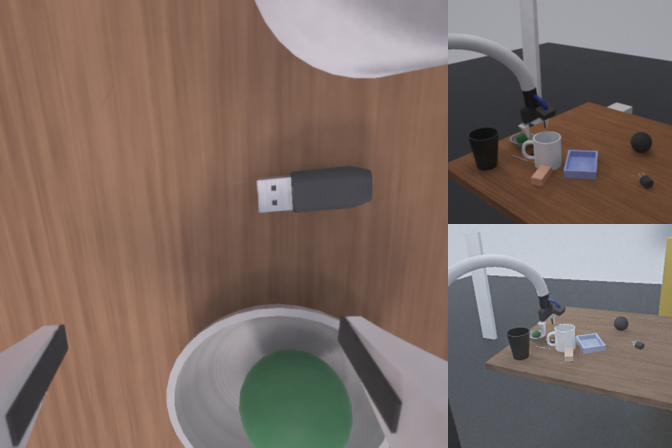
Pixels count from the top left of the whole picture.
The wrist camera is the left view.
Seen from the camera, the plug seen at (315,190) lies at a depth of 126 mm.
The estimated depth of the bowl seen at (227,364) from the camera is 157 mm.
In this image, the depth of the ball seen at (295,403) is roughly 118 mm.
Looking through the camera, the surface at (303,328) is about 148 mm away.
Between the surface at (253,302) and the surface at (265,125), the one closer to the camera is the surface at (265,125).
